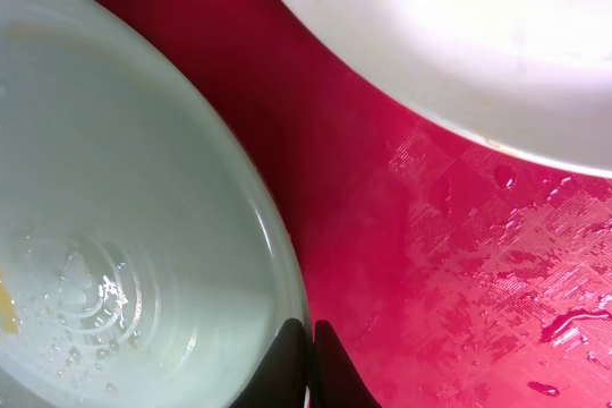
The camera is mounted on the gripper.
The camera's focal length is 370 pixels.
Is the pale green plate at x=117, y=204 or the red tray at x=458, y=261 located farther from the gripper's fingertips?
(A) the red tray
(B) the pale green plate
B
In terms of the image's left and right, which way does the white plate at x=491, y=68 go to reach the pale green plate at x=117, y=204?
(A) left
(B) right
A
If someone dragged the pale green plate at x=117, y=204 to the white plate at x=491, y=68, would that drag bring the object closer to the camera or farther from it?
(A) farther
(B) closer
B
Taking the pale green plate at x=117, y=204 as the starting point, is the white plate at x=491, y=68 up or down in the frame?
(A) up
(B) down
A
